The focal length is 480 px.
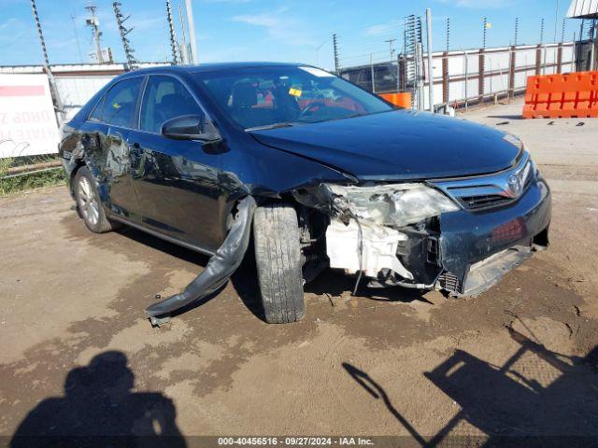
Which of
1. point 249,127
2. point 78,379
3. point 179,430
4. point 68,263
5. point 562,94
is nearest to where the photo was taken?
point 179,430

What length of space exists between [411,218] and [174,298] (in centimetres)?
165

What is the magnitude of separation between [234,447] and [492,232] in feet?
5.72

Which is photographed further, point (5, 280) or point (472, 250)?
point (5, 280)

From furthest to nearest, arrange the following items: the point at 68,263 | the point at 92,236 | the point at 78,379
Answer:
the point at 92,236, the point at 68,263, the point at 78,379

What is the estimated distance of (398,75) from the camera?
15.8 meters

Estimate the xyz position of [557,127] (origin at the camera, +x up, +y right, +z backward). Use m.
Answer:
(2.24, 5.97, -11.04)

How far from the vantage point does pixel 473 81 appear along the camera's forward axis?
18891mm

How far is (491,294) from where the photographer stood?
3.35m

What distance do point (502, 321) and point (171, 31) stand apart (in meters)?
9.01

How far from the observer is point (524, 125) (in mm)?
11836

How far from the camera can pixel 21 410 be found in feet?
8.16

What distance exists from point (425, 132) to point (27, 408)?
2.82 metres

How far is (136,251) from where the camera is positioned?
4.82 metres

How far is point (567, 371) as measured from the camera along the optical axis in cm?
247

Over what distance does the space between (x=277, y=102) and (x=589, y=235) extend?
9.90 feet

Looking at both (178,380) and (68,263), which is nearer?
(178,380)

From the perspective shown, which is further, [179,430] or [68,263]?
[68,263]

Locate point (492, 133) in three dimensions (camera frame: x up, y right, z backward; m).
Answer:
(0.63, 1.35, -3.33)

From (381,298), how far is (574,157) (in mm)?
5753

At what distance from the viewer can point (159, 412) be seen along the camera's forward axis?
2408mm

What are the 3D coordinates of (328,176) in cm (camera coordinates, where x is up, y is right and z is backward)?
(26, 16, -262)

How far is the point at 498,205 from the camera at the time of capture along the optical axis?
109 inches
